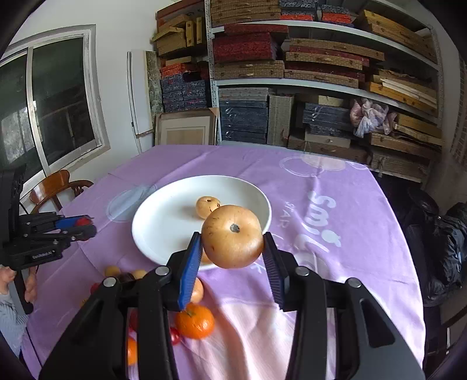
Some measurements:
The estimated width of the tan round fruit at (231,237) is 40 millimeters.
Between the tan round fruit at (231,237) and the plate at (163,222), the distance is 269 millimeters.
